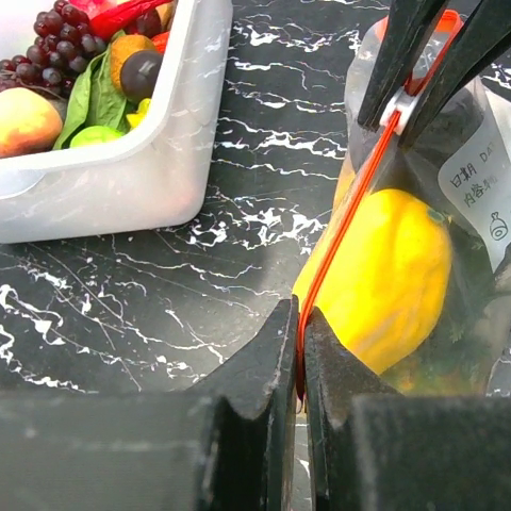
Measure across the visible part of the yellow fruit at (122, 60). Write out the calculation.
Actual size: about 5.7 cm
Endpoints: (111, 76), (141, 35)
Size in the image = sqrt((141 - 111)^2 + (76 - 35)^2) = 51 px
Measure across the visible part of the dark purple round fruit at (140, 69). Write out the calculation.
Actual size: about 5.3 cm
Endpoints: (131, 99), (147, 50)
Size in the image = sqrt((147 - 131)^2 + (99 - 50)^2) = 52 px
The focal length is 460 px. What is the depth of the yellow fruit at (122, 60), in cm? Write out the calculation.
Distance from the camera = focal length * actual size / size in the image = 460 * 5.7 / 51 = 51.4 cm
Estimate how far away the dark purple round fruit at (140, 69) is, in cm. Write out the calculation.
Distance from the camera = focal length * actual size / size in the image = 460 * 5.3 / 52 = 46.9 cm
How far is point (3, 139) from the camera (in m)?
0.47
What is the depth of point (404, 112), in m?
0.17
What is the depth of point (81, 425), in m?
0.03
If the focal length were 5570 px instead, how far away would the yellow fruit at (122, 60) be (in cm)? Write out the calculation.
Distance from the camera = focal length * actual size / size in the image = 5570 * 5.7 / 51 = 622.5 cm
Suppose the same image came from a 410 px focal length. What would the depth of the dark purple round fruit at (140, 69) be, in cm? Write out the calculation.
Distance from the camera = focal length * actual size / size in the image = 410 * 5.3 / 52 = 41.8 cm
